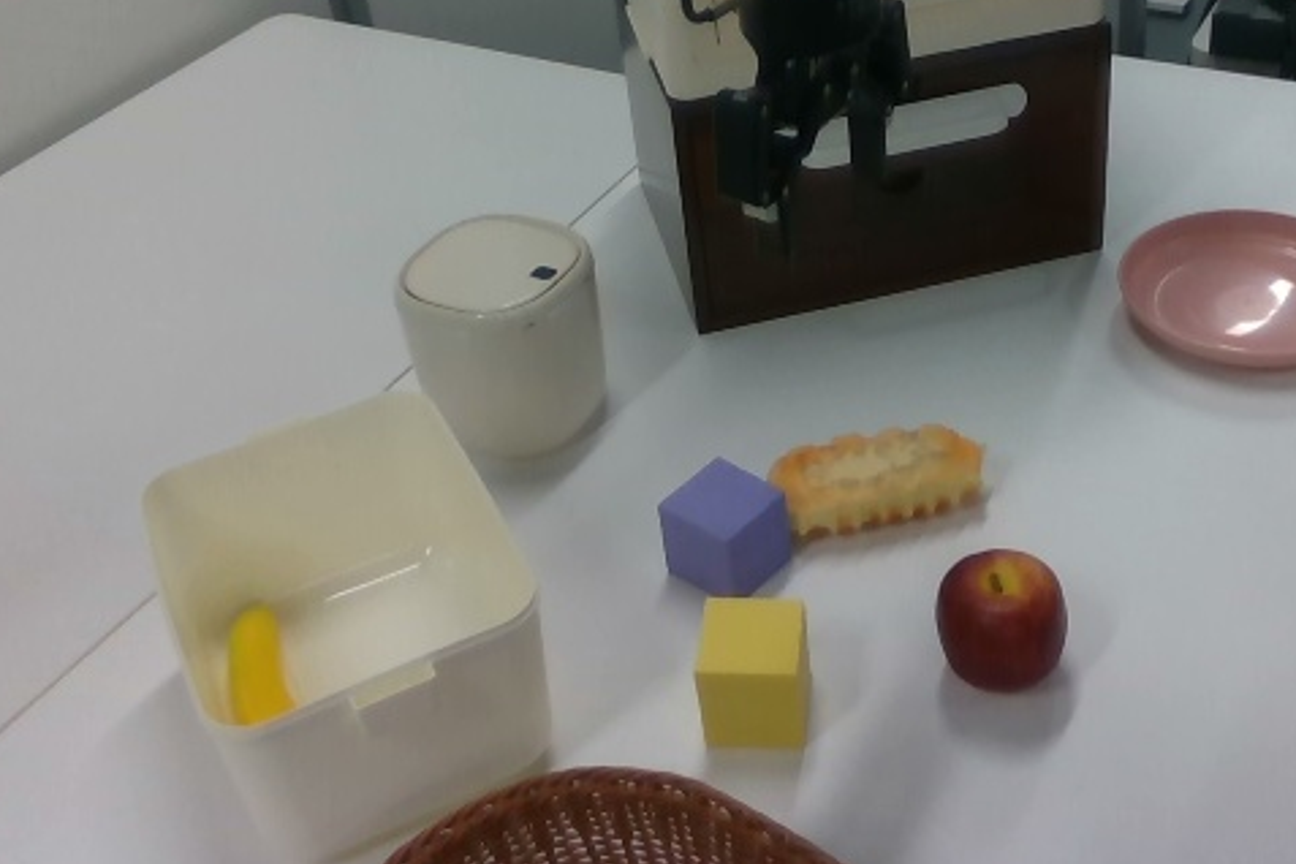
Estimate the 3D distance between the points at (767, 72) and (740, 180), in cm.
5.7
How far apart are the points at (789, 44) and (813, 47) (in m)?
0.012
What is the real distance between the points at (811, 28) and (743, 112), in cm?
5.4
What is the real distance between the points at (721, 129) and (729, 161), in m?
0.020
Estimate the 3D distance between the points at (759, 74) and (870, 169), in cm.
12.9
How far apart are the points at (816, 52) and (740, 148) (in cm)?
6.1
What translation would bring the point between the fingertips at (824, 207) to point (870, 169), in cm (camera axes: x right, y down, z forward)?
2.8, -2.2, 2.6
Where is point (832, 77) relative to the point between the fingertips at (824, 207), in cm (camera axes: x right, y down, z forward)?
0.2, -6.9, -5.2
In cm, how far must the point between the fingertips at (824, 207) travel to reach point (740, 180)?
8.8
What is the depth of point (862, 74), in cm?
88.4
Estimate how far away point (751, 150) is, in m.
0.835
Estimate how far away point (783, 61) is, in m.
0.839
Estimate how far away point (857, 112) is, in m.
0.939
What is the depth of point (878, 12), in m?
0.847
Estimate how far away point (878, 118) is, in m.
0.934
